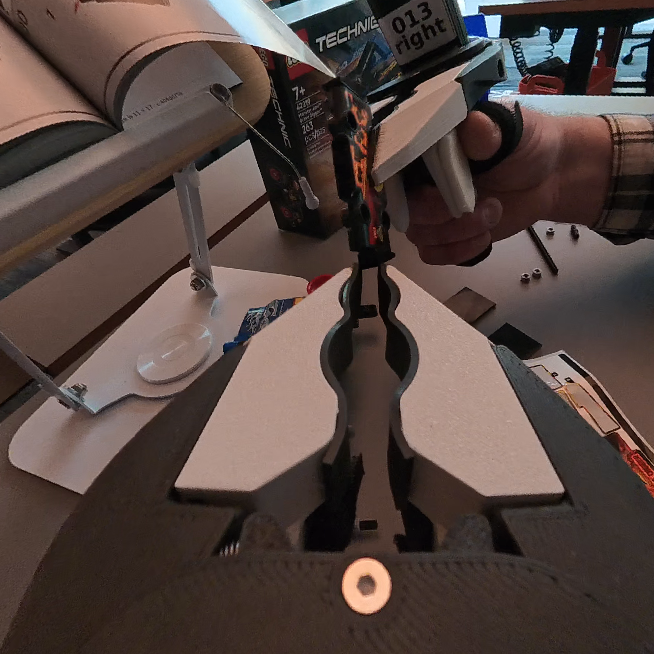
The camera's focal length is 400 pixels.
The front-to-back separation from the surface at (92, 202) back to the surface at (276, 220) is 23.6 centimetres.
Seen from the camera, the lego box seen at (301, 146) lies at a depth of 35.7 centimetres.
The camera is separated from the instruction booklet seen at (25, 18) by 19.8 centimetres.
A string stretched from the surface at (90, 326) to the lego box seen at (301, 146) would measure 26.7 centimetres.
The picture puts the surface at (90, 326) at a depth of 41.4 centimetres.
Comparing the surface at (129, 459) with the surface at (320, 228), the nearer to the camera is the surface at (129, 459).
